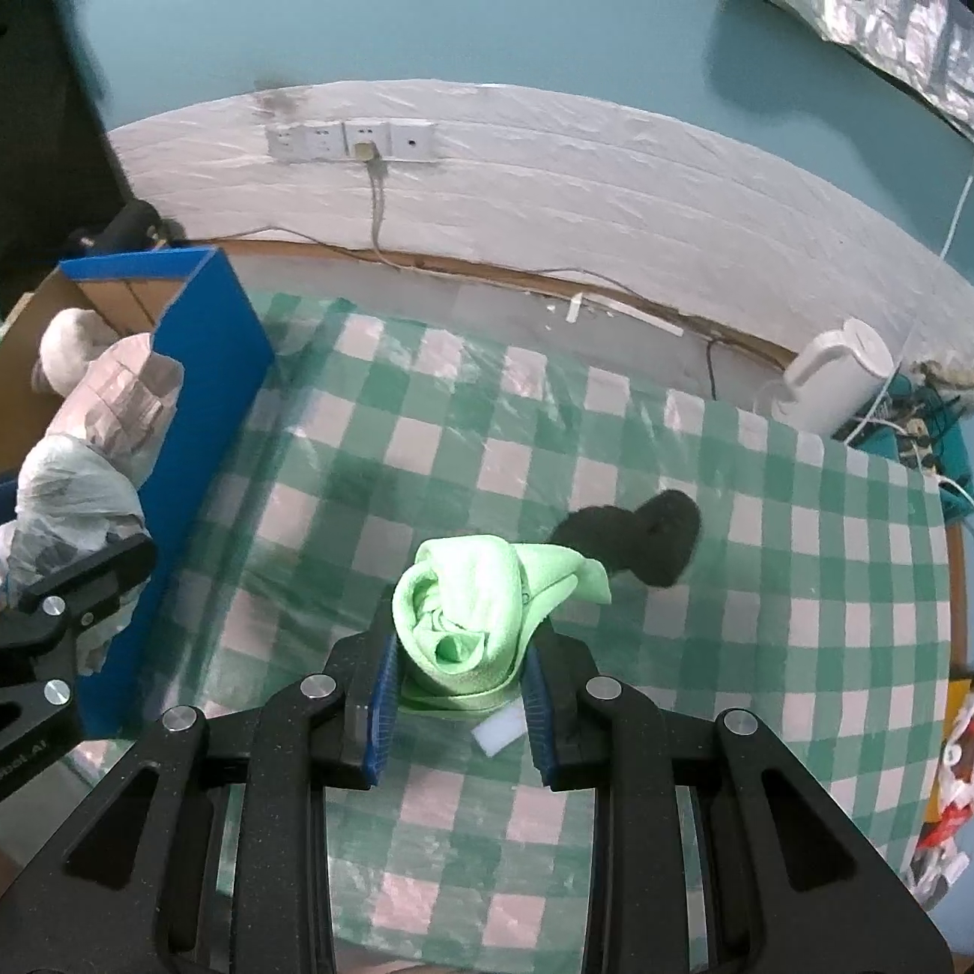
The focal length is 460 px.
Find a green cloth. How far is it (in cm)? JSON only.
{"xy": [470, 603], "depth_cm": 10.0}
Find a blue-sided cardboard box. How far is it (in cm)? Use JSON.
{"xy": [186, 295], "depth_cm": 21.4}
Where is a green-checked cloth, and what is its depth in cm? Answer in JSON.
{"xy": [395, 434], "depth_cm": 29.9}
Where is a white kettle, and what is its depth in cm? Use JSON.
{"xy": [844, 366], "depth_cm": 53.7}
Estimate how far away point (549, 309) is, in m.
0.846
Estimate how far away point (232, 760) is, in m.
0.061
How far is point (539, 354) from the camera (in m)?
0.312
